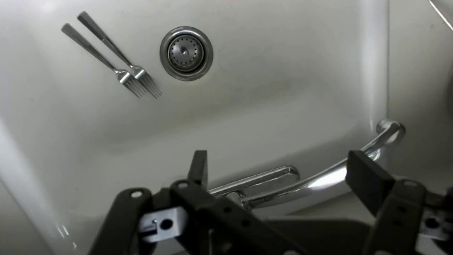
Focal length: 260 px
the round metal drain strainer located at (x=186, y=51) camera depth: 56.3 cm
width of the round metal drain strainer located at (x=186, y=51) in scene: 7.6 cm
